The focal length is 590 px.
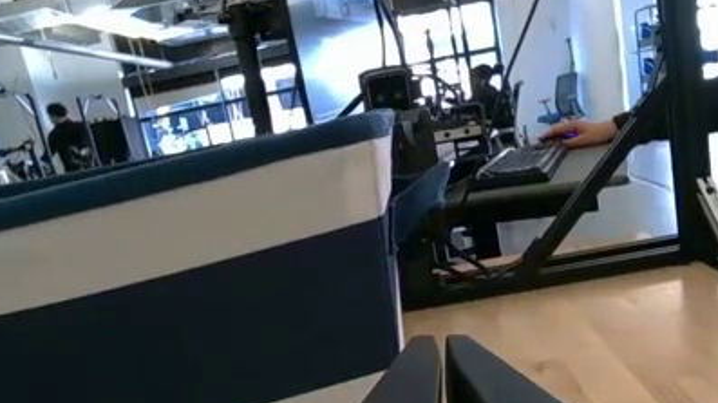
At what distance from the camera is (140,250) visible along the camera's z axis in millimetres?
192

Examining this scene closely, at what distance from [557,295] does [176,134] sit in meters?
4.157

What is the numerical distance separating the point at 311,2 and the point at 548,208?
2.230 feet

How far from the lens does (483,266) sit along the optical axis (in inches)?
30.49

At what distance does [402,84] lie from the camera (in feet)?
1.957

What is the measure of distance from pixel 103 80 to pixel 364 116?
487.2 cm

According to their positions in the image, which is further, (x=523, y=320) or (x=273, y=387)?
(x=523, y=320)

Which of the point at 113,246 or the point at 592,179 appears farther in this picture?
the point at 592,179

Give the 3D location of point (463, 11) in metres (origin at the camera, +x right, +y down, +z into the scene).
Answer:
(0.788, -1.409, 4.474)

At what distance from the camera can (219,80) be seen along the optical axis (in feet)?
14.792

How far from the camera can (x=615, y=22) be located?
4.036 m

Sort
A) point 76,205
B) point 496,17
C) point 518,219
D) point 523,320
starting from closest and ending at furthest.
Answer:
point 76,205 → point 523,320 → point 518,219 → point 496,17

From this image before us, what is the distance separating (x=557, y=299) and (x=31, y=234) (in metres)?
0.604

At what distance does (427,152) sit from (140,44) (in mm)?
4597

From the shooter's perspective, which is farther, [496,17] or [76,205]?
[496,17]

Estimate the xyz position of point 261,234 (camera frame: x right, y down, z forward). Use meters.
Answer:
(-0.033, 0.011, 0.198)

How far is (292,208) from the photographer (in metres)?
0.197

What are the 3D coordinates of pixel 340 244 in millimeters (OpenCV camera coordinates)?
(-6, 15, 203)

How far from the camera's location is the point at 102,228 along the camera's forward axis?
0.617 ft

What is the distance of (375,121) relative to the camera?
0.662 ft

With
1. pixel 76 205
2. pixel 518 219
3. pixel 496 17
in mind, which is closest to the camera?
pixel 76 205

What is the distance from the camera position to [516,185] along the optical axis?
1.065 meters

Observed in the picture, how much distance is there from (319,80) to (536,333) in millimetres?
816
